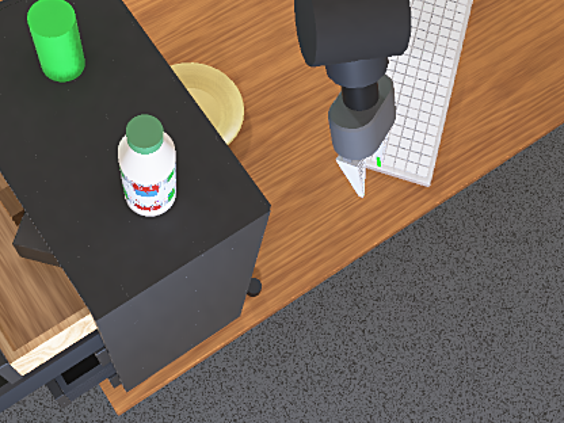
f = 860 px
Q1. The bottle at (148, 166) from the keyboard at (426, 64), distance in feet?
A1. 2.7

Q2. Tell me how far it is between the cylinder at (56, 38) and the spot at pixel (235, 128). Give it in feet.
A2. 1.9

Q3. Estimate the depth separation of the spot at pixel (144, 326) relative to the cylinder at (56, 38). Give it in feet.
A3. 0.5

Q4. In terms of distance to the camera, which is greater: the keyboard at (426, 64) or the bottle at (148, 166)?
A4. keyboard

